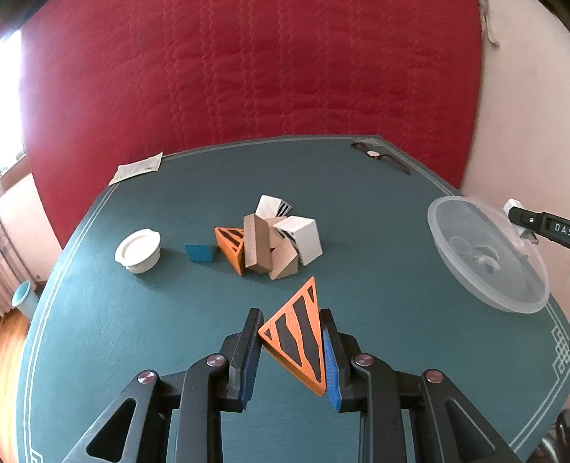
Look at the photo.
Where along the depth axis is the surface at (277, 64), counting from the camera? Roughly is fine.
Approximately 0.50 metres.
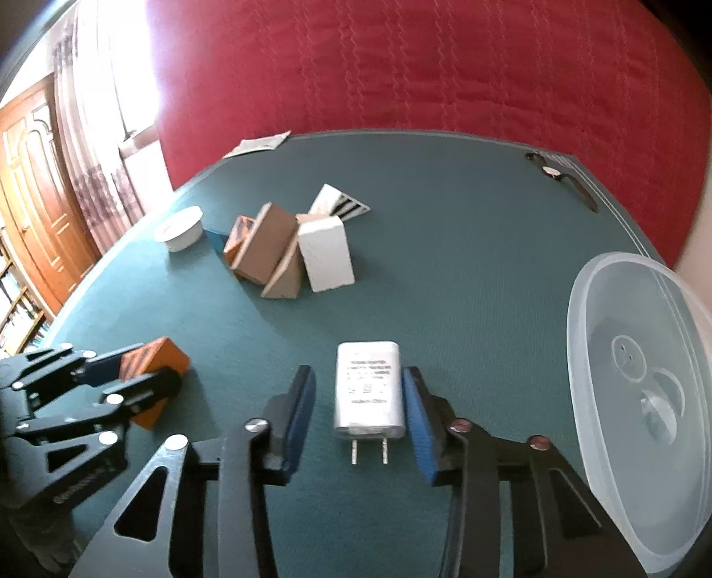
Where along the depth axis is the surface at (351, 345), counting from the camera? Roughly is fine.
Approximately 0.13 metres.
